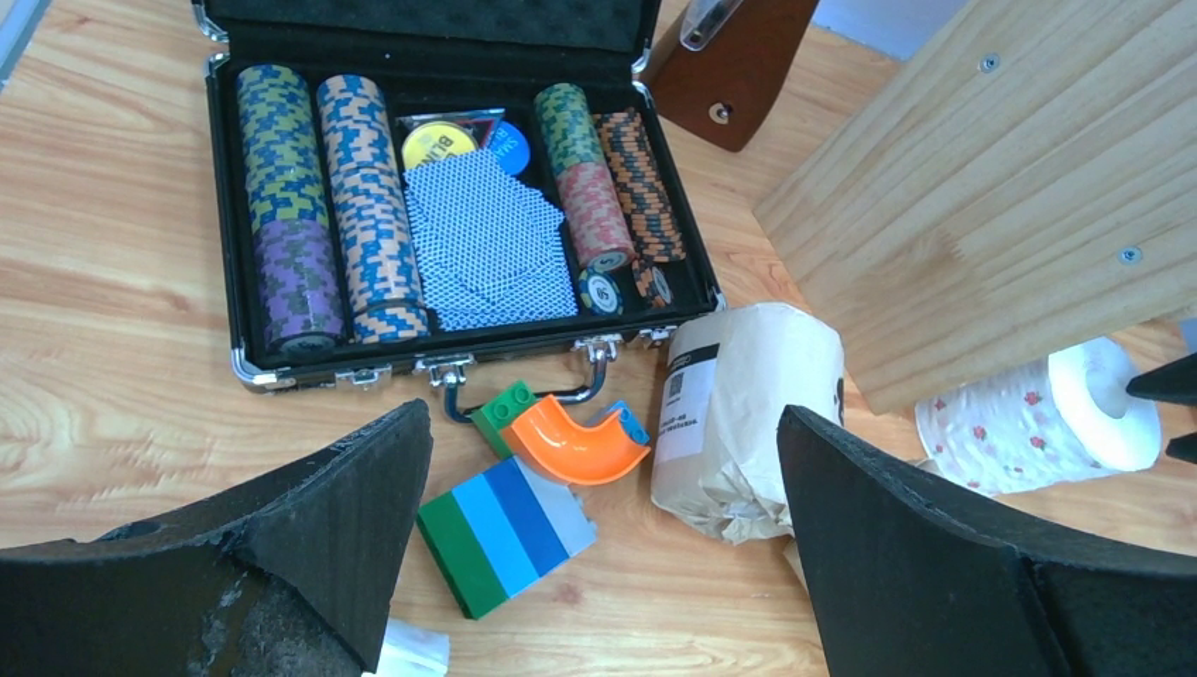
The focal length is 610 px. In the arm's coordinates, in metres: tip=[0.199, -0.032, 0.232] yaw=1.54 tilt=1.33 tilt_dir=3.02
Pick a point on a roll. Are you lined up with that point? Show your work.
Roll: at (1041, 426)
Spot straight below the gripper: (473, 523)
Offset right in the picture ≈ 0.369 m
Offset up in the picture ≈ 0.075 m
Picture right, in the arm's axes = (cos(yaw), sin(yaw)) = (cos(1.54), sin(1.54)) = (0.031, 1.000)
Picture up, in the arm's axes = (-sin(yaw), cos(yaw)) = (-1.000, 0.031)
Move = offset right × picture right + offset up × picture up = 0.369 × (0.031, 1.000) + 0.075 × (-1.000, 0.031) = (-0.064, 0.371) m
Target = tip + move = (0.199, -0.032) + (-0.064, 0.371) = (0.135, 0.339) m
Distance to move = √((-0.064)² + 0.371²) = 0.376 m
Lined up (within 0.02 m)? 0.376 ≥ 0.02, so no
